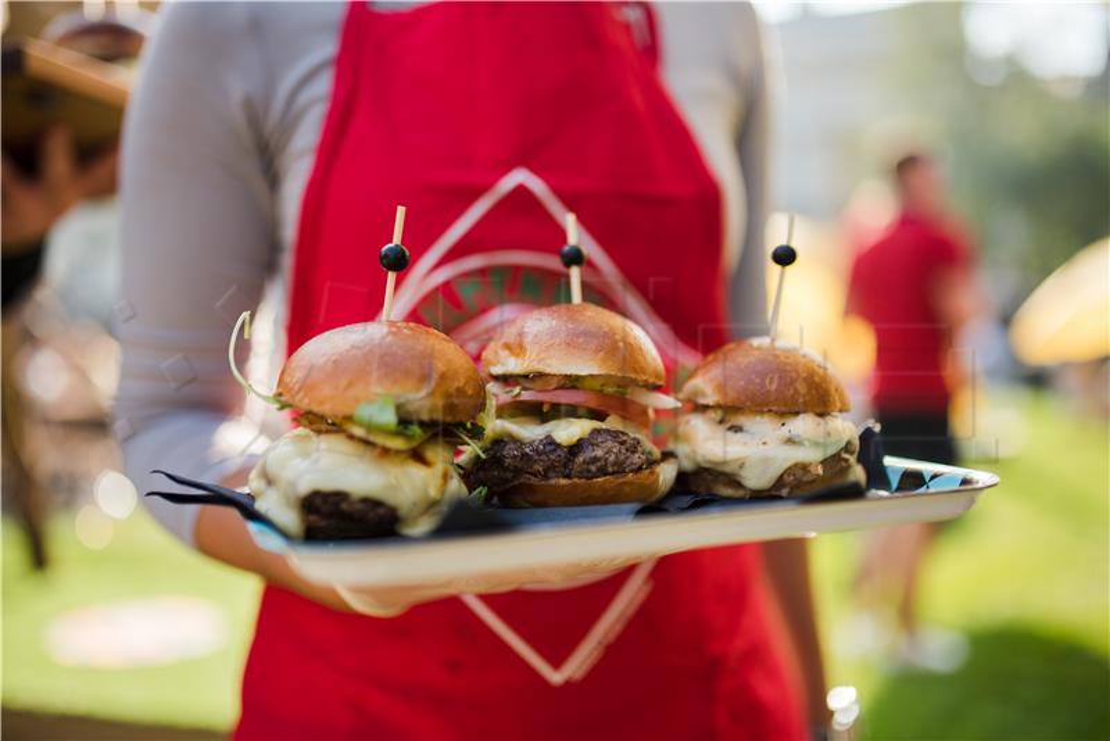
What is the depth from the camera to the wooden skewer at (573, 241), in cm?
46.6
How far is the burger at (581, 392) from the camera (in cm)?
44.8
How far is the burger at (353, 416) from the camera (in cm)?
39.0
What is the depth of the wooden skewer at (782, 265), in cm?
46.2
